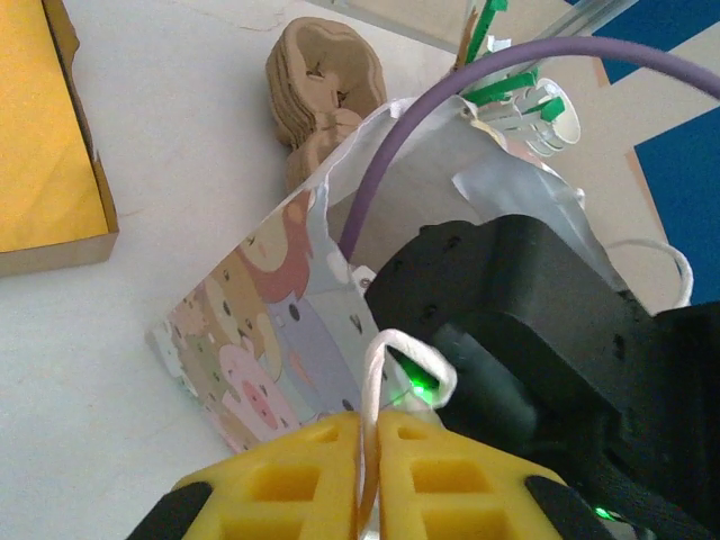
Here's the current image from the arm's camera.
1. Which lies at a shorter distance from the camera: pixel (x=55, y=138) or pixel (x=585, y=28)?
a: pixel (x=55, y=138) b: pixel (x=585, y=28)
a: pixel (x=55, y=138)
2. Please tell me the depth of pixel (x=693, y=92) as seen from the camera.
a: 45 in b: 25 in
b: 25 in
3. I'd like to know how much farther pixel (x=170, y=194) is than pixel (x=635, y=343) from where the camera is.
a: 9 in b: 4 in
a: 9 in
